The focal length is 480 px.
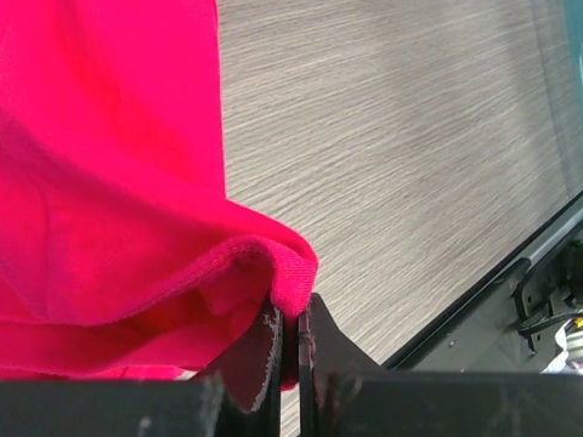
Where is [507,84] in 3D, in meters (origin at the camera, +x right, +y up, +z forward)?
(0.192, 0.119, 0.422)

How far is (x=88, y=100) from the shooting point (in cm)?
19.9

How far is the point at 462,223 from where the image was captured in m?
0.377

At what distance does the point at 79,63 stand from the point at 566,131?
47.2 cm

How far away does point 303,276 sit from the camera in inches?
5.29

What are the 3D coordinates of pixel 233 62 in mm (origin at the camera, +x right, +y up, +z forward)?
(-31, 83, 260)

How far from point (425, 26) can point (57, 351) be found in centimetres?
32.3

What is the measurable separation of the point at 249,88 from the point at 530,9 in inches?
13.18

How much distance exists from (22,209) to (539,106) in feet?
1.482

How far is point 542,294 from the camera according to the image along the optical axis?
428 millimetres

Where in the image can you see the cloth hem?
(269, 271)

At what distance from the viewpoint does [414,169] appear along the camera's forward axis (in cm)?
34.5

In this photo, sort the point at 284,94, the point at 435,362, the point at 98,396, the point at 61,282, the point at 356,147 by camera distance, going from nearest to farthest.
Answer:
the point at 98,396 < the point at 61,282 < the point at 284,94 < the point at 356,147 < the point at 435,362

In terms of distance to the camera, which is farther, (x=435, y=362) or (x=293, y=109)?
(x=435, y=362)

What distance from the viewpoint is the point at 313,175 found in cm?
28.9

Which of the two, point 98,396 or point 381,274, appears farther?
point 381,274

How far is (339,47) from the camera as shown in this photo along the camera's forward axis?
305mm

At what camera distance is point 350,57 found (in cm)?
31.1
